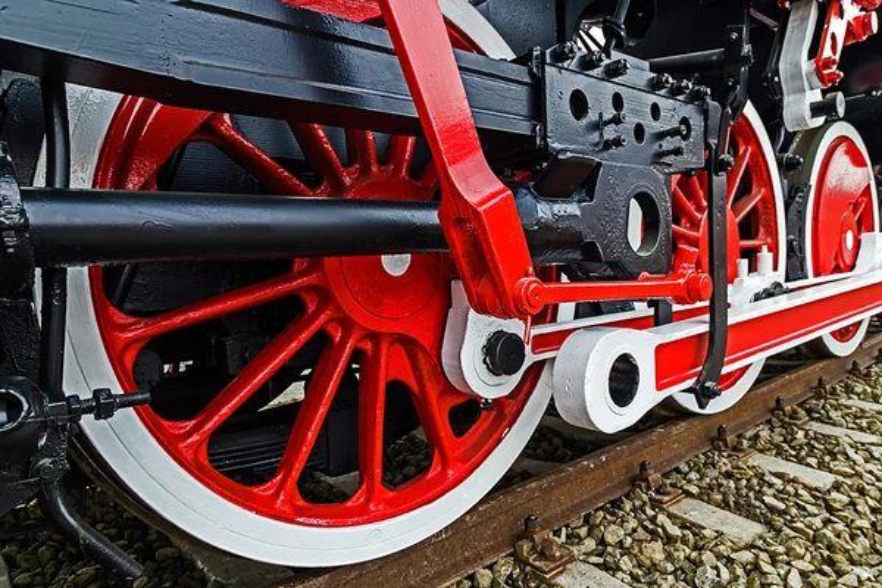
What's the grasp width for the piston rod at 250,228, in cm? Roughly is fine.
10
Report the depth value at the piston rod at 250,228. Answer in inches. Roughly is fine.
63
